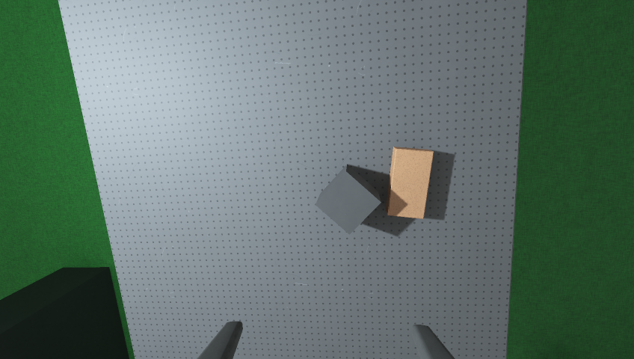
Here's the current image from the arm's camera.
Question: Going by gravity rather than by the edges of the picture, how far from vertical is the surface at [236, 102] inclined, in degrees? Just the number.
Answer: 90

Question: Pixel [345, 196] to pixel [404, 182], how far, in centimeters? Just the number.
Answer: 7

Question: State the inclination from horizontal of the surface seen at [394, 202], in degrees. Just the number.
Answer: 1

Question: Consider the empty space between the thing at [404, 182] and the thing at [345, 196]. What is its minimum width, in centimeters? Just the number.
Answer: 1

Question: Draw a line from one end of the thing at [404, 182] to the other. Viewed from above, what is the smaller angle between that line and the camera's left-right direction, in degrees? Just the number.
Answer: 86

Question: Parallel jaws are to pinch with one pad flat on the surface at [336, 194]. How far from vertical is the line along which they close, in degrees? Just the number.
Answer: 0

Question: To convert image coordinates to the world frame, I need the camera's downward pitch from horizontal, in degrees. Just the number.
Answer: 76

